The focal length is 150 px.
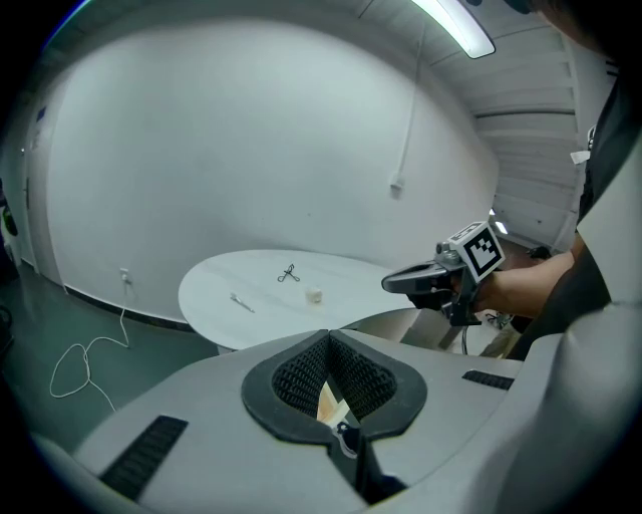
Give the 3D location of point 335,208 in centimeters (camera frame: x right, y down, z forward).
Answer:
(6.5, -28.1, 86.8)

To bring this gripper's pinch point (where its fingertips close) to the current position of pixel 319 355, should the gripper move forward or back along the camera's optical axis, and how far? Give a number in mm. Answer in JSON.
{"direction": "back", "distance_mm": 23}

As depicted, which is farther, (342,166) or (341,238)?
(341,238)

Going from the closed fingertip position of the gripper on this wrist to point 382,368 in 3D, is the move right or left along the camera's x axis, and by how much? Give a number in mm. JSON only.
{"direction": "right", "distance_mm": 18}

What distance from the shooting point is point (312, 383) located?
0.077 m

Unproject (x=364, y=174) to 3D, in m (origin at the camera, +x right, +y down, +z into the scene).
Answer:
(0.243, -0.497, 0.839)

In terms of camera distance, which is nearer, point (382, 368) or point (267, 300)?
point (382, 368)

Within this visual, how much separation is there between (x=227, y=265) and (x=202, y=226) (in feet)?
1.276

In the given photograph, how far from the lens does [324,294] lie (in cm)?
52.5

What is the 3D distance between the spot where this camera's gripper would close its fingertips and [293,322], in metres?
0.292

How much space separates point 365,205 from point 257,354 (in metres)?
0.972

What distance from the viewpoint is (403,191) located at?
3.129 feet

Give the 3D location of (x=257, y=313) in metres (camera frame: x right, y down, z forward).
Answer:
(-0.171, 0.147, 0.355)

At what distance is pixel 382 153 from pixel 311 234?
689 mm

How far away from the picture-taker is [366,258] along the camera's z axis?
3.481 ft

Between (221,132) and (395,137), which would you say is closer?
(221,132)

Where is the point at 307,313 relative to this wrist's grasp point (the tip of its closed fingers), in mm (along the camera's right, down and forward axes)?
(-56, 109, 299)

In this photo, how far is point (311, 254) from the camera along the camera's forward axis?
89.2cm

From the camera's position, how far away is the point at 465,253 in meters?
0.165

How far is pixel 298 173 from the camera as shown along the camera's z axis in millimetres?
741

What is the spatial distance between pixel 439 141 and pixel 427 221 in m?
0.694

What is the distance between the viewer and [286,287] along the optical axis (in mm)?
504

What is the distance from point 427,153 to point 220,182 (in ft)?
4.606

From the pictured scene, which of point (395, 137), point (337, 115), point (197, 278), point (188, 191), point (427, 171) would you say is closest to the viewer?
point (197, 278)

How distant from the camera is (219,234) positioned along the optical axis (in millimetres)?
728

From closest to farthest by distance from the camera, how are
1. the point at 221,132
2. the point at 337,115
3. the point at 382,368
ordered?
the point at 382,368 < the point at 221,132 < the point at 337,115

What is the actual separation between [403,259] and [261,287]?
3.699ft
